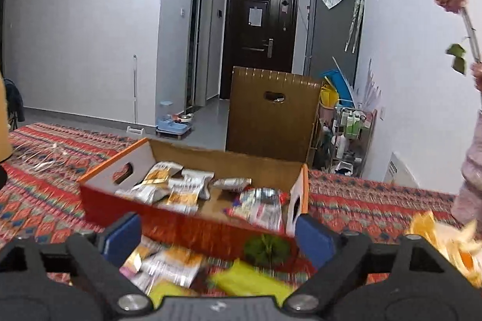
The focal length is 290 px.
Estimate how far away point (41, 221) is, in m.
0.40
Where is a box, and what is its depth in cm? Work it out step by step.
Location: (273, 108)
Opposite edges: (229, 109), (317, 120)
Size in the image = sqrt((317 - 229)**2 + (120 - 109)**2) = 89 px
Real size ~ 38.5 cm
Distance = focal length * real size / size in the image = 290 * 38.5 / 89 = 125.4 cm
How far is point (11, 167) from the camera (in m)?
0.55
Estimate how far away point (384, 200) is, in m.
0.54
